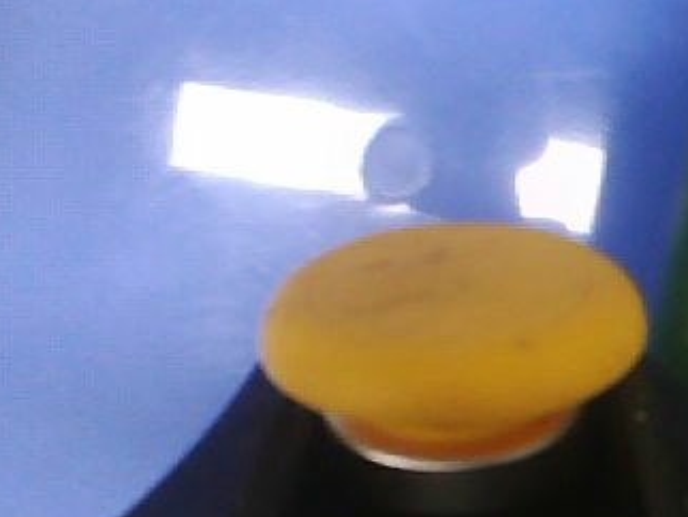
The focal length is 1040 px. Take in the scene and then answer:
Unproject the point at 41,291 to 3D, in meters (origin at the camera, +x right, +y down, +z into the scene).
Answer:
(-0.068, 0.007, 0.249)

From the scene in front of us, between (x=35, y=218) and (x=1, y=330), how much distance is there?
0.03 m

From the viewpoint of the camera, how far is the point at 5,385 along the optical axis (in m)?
0.25

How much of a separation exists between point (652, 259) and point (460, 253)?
122mm

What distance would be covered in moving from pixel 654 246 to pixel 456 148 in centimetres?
4.9

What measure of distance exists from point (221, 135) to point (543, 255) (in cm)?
13.6

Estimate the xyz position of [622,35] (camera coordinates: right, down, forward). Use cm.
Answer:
(6.2, -4.9, 22.5)

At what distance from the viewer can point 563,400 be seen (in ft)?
0.32

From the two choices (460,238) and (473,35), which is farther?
(473,35)

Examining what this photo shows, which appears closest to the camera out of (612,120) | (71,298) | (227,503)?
(227,503)

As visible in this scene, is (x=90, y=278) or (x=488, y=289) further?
(x=90, y=278)

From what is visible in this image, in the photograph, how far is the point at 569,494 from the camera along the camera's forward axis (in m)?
0.10

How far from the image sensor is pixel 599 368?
10.2cm

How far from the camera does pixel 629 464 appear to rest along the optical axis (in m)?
0.10

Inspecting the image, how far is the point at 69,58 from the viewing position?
24.3 cm

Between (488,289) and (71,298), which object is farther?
(71,298)

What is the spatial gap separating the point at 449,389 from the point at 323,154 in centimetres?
14.6

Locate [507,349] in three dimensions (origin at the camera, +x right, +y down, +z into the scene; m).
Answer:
(0.015, 0.009, 0.099)

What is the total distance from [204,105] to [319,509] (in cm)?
14.6

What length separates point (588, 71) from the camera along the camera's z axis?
227 mm

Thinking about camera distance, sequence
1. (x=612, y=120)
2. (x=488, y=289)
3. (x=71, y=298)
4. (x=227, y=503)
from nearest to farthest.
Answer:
(x=227, y=503) < (x=488, y=289) < (x=612, y=120) < (x=71, y=298)

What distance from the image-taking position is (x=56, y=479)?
0.25 meters

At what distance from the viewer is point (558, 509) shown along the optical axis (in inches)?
4.06
